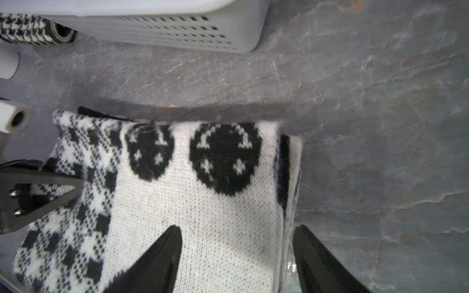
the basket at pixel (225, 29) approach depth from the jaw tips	9.4 cm.
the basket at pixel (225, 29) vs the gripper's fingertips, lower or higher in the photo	Higher.
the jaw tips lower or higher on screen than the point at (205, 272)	Higher.
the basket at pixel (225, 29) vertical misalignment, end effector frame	10.5 cm up.
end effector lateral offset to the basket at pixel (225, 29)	0.9 cm left.
